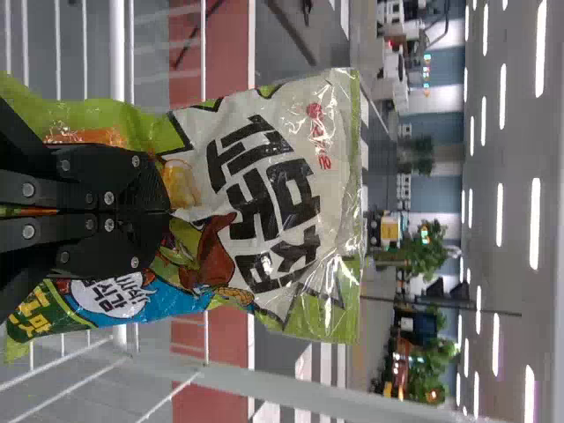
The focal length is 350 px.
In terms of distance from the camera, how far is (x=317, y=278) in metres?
0.151

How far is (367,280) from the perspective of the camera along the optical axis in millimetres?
6203

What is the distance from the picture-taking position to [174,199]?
163 mm

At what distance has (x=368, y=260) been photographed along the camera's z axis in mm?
6339
